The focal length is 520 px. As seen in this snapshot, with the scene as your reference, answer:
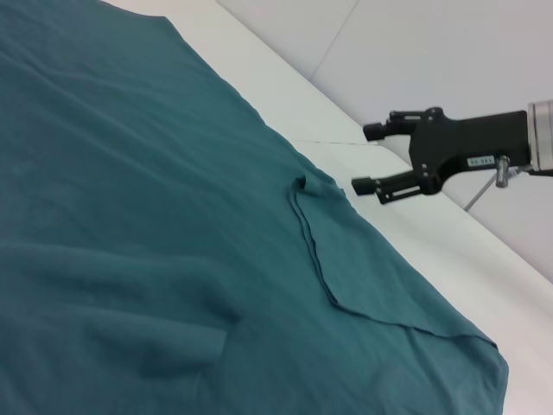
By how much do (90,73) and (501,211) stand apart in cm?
62.0

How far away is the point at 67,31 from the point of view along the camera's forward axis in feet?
1.921

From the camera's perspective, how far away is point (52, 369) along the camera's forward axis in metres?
0.247

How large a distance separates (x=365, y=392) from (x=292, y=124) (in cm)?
45.4

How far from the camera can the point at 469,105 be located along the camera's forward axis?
2.717 feet

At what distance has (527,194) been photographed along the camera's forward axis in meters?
0.788

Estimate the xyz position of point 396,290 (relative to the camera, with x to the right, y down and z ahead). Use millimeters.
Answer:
(117, 75, 494)

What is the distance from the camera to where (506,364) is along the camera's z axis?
0.475 m

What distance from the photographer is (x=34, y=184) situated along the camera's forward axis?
35.2 centimetres

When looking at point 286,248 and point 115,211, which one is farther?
point 286,248

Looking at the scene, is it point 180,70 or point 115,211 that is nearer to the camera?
point 115,211

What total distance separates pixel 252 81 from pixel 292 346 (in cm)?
53.7

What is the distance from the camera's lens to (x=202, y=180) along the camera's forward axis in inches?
18.70

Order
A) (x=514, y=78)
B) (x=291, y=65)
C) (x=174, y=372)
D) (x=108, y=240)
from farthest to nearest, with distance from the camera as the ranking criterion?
(x=291, y=65)
(x=514, y=78)
(x=108, y=240)
(x=174, y=372)

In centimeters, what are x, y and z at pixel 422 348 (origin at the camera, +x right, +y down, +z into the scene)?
(12.5, 11.4, 43.7)

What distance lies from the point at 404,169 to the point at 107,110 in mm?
521

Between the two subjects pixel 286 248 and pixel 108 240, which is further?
pixel 286 248

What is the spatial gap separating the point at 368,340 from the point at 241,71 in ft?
1.745

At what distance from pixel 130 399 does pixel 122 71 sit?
41.4cm

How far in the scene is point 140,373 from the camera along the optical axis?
266 mm

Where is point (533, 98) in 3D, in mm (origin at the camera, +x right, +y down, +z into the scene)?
(379, -161, 768)

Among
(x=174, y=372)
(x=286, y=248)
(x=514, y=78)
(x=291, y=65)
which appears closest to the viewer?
(x=174, y=372)

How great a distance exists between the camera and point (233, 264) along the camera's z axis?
15.63 inches
